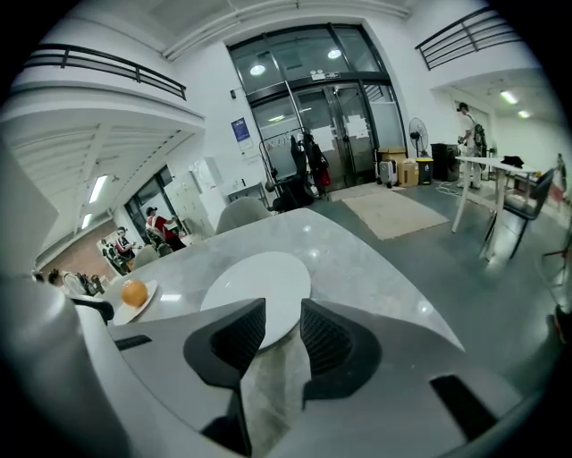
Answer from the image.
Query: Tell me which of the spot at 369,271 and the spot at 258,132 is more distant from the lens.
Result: The spot at 258,132 is deeper.
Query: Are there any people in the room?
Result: Yes, there are.
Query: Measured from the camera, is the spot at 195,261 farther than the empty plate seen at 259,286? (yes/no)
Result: Yes
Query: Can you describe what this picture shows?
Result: A wide-angle view from a gripper with black fingers shows a light table with a round white plate and an orange, round object on another white dish, in a large bright room with people, chairs and glass doors in the background.
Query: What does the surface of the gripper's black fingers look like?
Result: The black fingers have a ridged texture with fine parallel lines.
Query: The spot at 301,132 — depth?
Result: Maybe 2.46 m.
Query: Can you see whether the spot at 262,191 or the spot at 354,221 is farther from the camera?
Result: That's the spot at 262,191.
